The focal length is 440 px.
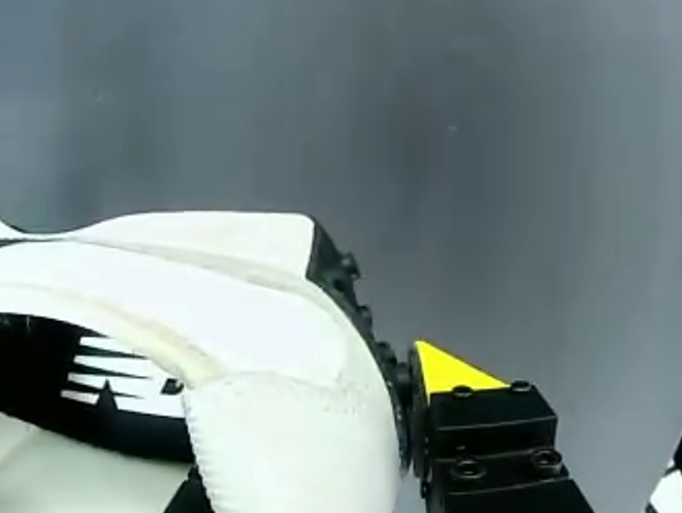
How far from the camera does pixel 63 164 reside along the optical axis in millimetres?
351

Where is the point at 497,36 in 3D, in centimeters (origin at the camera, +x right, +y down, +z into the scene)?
(12.6, -17.5, 30.4)

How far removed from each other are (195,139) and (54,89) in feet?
0.543

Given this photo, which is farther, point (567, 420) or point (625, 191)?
point (567, 420)

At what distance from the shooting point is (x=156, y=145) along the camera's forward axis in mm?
342

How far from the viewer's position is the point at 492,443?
74 millimetres

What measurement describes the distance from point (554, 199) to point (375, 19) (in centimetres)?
21.4

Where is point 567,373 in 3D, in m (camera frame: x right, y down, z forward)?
(0.222, 0.126, 0.389)

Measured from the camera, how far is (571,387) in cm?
39.4

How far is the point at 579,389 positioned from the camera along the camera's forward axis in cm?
39.5

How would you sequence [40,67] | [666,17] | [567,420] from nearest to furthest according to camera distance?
[666,17]
[40,67]
[567,420]

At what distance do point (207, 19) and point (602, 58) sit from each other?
0.344 metres

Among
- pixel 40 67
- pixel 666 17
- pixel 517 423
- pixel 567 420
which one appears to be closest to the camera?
pixel 517 423

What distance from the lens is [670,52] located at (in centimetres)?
29.3

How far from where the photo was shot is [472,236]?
35.2 centimetres

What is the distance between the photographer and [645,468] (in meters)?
0.437

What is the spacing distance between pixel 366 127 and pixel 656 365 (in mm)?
407

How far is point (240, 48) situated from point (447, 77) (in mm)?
169

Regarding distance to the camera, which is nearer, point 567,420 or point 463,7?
point 463,7

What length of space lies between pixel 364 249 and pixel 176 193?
166mm

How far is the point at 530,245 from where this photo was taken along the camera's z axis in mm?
352

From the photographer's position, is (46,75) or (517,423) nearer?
(517,423)

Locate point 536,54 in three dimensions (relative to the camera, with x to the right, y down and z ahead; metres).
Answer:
(0.161, -0.162, 0.306)
